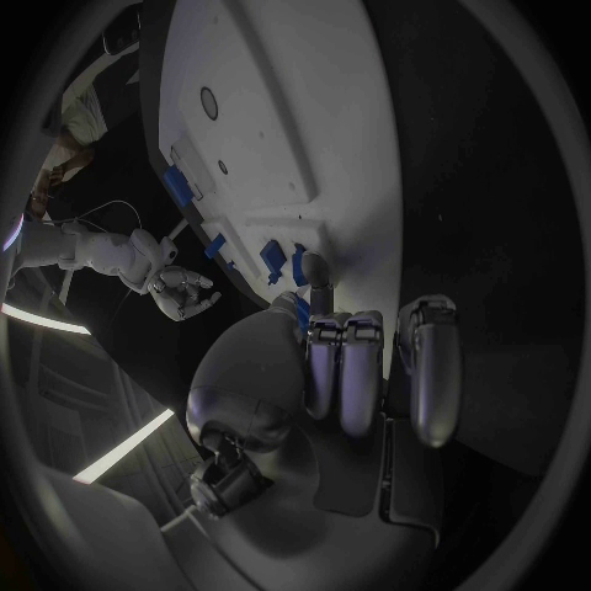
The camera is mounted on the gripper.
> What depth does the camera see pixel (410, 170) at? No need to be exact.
6 cm.
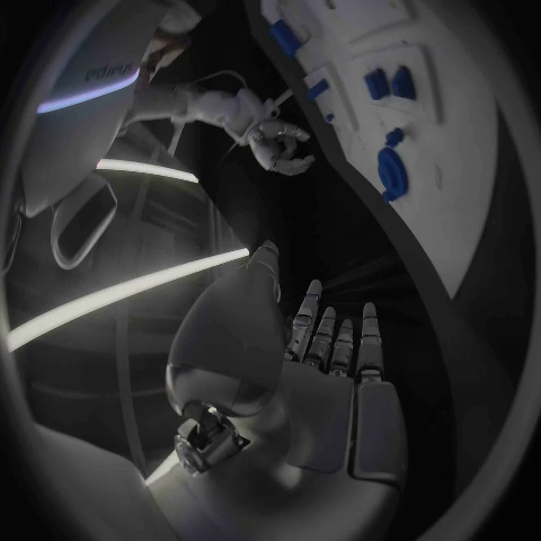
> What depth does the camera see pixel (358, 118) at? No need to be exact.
18 cm.
